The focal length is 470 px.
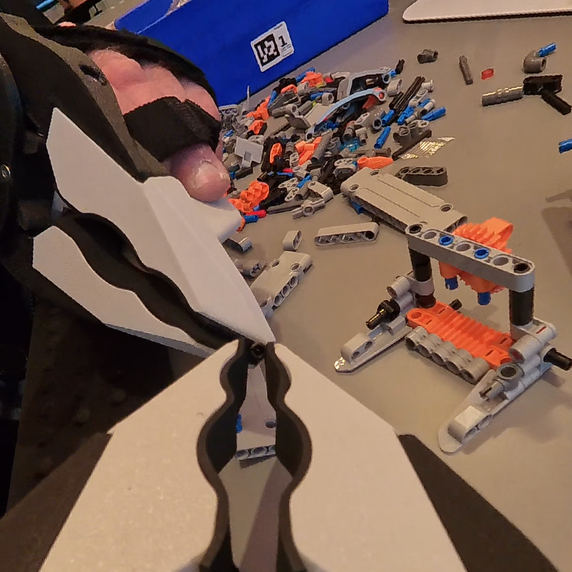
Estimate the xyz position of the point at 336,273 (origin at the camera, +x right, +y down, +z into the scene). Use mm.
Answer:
(28, -4, 284)

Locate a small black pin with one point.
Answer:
(260, 351)

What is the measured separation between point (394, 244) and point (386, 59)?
27.9 cm

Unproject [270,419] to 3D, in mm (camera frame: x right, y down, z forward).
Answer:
(-8, 64, 214)

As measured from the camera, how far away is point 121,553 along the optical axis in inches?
2.43

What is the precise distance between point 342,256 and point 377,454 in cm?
21.4

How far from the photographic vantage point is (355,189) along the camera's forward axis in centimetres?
32.4

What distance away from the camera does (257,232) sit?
355 mm

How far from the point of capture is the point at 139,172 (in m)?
0.153

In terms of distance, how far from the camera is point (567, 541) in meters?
0.138

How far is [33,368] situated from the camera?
0.296 meters

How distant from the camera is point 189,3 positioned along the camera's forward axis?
514mm

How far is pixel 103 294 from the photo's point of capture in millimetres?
174
